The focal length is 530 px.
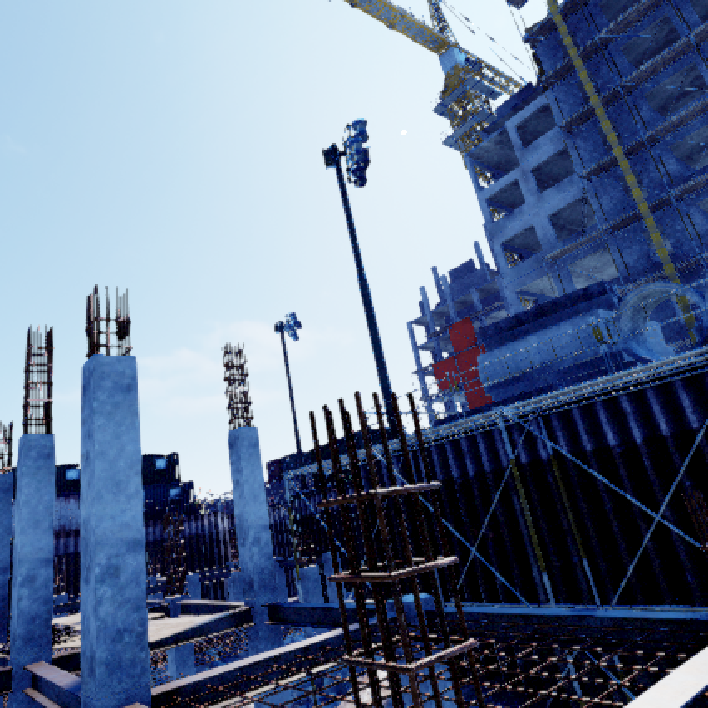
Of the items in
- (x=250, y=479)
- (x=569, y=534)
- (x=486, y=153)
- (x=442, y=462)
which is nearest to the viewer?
(x=569, y=534)

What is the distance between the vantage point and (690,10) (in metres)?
32.4

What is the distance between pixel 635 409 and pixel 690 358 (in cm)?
174

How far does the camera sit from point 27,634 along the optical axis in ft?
31.3

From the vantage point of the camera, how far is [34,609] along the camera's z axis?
972 cm

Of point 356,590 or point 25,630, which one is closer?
point 356,590

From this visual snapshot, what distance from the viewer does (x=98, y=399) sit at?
6.83 meters

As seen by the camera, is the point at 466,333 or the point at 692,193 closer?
the point at 692,193

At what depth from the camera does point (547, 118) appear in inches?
1637

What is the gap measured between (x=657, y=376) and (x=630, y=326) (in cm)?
186

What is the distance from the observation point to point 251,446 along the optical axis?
1386cm

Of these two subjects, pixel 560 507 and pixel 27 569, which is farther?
pixel 560 507

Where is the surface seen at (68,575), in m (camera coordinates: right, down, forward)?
(-17.07, 13.14, 31.12)

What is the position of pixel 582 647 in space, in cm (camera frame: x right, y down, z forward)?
(253, 327, 656)

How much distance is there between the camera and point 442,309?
7755 cm

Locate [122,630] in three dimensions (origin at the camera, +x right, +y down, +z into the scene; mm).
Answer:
(-2737, 3219, 6225)

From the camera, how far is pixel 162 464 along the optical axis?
1647 inches

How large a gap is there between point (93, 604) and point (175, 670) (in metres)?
11.5

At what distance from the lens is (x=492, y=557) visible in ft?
43.5

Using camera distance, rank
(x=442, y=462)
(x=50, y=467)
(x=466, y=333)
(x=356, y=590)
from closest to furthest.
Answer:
(x=356, y=590)
(x=50, y=467)
(x=442, y=462)
(x=466, y=333)

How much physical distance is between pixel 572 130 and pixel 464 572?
1324 inches

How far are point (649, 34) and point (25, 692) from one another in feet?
147

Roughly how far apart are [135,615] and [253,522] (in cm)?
692
